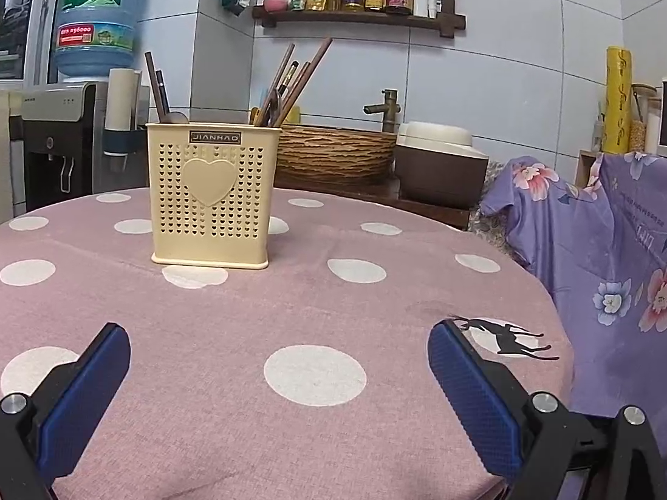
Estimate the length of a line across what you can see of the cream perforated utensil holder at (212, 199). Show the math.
True size ≈ 13.1 cm
Edges: (150, 191), (271, 198)
Size in the image = √((271 - 150)² + (198 - 191)²) = 121 px
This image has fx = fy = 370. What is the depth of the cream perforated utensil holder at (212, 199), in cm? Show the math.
Distance = focal length · true size / size in the image = 370 · 13.1 / 121 = 40.1 cm
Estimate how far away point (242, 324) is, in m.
0.301
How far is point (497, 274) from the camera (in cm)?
43.2
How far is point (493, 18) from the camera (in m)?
1.024
